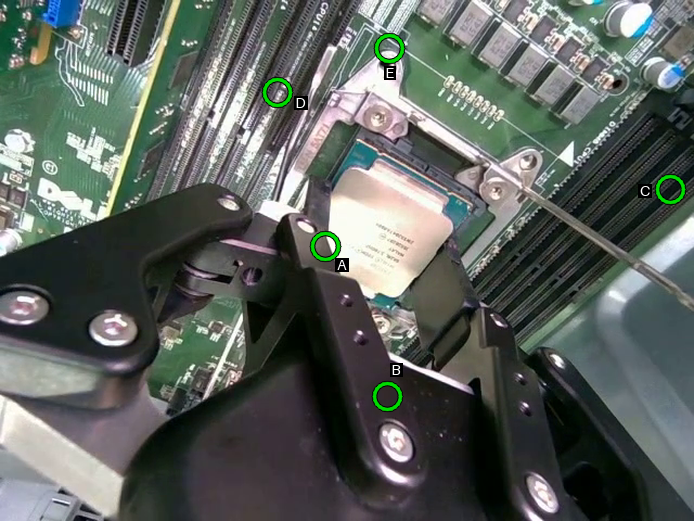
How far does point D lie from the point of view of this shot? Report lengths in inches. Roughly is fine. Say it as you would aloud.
Five inches
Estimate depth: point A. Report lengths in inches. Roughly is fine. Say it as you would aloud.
Four inches
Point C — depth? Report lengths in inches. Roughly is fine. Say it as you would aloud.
Six inches
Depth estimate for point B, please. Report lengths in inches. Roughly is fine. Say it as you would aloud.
Three inches
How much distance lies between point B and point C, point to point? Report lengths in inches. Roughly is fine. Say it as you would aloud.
Five inches
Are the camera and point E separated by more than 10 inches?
Nope
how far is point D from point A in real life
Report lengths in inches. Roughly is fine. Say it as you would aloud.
Two inches
